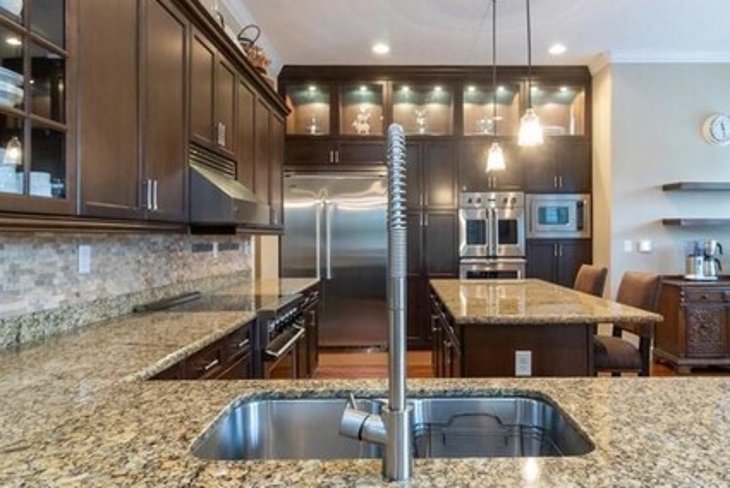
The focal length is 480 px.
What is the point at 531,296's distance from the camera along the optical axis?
274 centimetres

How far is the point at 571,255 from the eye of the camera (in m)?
4.92

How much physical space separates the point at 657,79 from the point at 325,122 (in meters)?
3.44

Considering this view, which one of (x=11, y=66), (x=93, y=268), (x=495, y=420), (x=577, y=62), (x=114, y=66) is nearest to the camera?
(x=495, y=420)

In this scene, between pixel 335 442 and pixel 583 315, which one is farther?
pixel 583 315

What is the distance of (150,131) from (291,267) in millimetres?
3105

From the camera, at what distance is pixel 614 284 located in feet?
14.8

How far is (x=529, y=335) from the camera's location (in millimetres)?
2178

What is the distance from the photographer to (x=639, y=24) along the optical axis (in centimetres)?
395

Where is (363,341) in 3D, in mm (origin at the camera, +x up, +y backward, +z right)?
(-1016, -5022, 3)

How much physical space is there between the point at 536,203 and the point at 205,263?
11.1 feet

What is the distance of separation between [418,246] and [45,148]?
3887mm

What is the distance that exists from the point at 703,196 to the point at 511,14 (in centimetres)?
267

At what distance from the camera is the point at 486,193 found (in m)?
4.99

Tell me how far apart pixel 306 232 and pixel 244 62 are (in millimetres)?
2161

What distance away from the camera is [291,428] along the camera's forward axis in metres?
1.10

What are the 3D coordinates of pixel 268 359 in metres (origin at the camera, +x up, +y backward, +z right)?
(-0.59, -2.50, -0.48)

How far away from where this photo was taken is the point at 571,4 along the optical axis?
3.60 metres

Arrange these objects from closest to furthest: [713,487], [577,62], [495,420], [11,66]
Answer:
1. [713,487]
2. [495,420]
3. [11,66]
4. [577,62]

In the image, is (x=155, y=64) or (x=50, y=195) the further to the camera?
(x=155, y=64)

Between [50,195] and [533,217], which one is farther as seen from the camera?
[533,217]

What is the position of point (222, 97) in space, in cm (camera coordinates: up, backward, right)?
(87, -288, -83)

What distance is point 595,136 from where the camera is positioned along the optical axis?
491 cm
